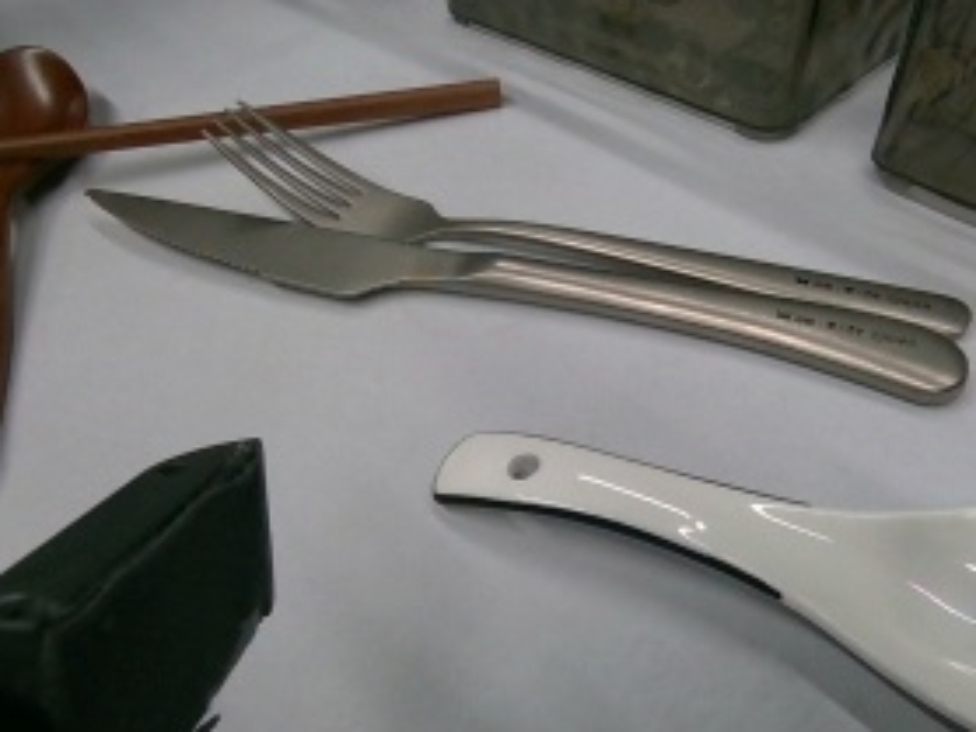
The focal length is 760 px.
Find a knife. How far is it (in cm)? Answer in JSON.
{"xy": [890, 355], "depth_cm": 15.7}
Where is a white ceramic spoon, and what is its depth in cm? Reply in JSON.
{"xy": [876, 576], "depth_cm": 12.8}
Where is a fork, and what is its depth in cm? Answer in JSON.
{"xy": [330, 197], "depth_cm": 21.0}
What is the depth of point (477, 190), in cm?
21.1
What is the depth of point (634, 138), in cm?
22.0
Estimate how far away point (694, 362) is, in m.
0.17
